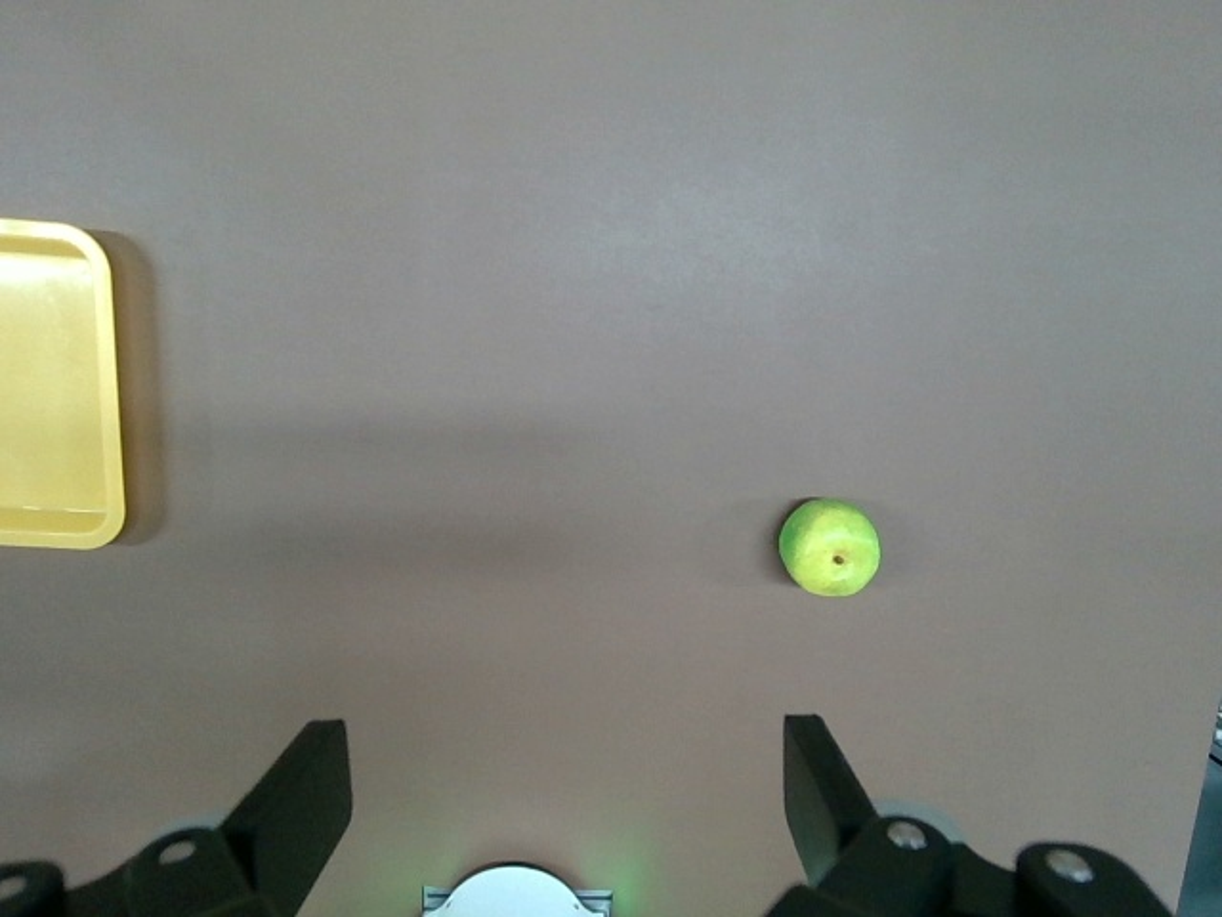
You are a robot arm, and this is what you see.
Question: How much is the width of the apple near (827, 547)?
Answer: Approx. 8.4 centimeters

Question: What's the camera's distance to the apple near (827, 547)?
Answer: Approx. 60.6 centimeters

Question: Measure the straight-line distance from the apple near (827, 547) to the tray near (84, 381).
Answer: Approx. 63.7 centimeters

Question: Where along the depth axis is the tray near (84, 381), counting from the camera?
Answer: Approx. 61.7 centimeters

